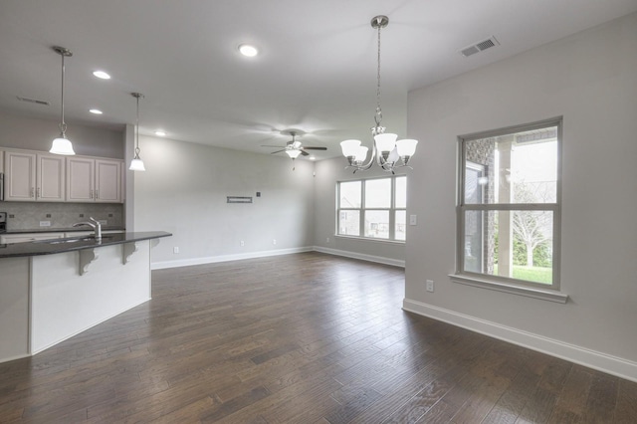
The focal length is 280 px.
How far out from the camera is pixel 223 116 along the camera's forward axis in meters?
4.66

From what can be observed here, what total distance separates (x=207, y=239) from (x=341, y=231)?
373 centimetres

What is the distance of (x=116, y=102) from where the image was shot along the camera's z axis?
4.04 m

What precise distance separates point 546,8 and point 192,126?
16.9ft

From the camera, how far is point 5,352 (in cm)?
238

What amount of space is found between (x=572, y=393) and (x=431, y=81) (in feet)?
10.5

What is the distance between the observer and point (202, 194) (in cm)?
664

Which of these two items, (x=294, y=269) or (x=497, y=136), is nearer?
(x=497, y=136)

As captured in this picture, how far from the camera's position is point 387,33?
2.45m

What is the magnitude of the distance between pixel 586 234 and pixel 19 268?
16.4 feet

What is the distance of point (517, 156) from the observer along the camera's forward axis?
292 cm

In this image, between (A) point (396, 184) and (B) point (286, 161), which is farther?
(B) point (286, 161)

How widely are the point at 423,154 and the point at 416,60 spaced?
109 cm

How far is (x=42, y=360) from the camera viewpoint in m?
2.40

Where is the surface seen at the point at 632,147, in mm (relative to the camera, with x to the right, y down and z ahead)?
(2495, -510, 2199)

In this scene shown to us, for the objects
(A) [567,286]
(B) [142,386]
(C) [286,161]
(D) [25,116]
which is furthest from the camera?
(C) [286,161]

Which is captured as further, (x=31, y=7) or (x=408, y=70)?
(x=408, y=70)

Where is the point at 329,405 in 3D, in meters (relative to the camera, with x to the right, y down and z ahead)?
(0.08, 1.31, 1.88)

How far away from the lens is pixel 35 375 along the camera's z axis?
219cm

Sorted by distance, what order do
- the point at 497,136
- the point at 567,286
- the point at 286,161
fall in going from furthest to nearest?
the point at 286,161
the point at 497,136
the point at 567,286

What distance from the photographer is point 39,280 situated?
2576 mm

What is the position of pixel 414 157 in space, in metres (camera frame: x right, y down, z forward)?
(1.24, -0.70, 3.59)

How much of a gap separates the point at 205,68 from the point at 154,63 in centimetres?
52
